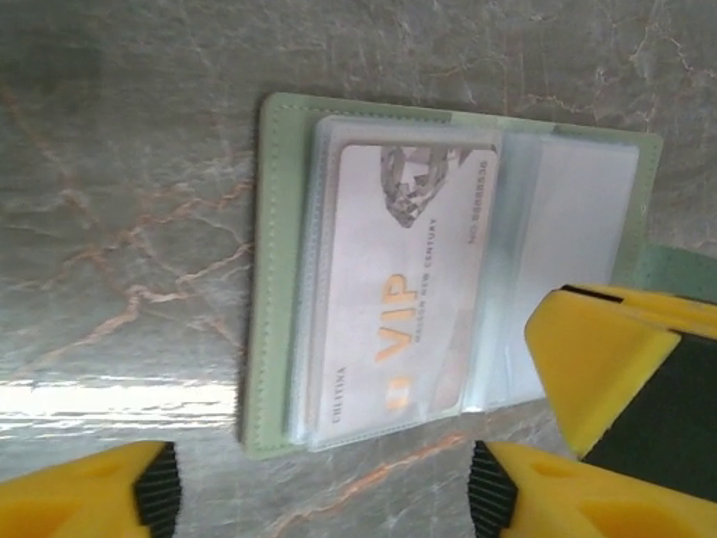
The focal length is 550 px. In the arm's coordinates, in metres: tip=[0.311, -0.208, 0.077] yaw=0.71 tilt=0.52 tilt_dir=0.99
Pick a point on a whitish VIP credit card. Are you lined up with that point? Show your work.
Whitish VIP credit card: pixel (401, 290)
Where the gripper would land: (207, 328)
Error right in the image ≈ 0.055 m
Error up in the image ≈ 0.004 m
Image right, in the arm's axes = (cos(yaw), sin(yaw)) = (cos(0.71), sin(0.71)) = (0.758, 0.652)
Image up, in the arm's axes = (-sin(yaw), cos(yaw)) = (-0.652, 0.758)
Move = error right × image right + error up × image up = 0.055 × (0.758, 0.652) + 0.004 × (-0.652, 0.758) = (0.039, 0.039) m
Target = tip + move = (0.311, -0.208) + (0.039, 0.039) = (0.350, -0.169) m
Length of the move = √(0.039² + 0.039²) = 0.055 m
Lined up (within 0.02 m)? 0.055 ≥ 0.02, so no
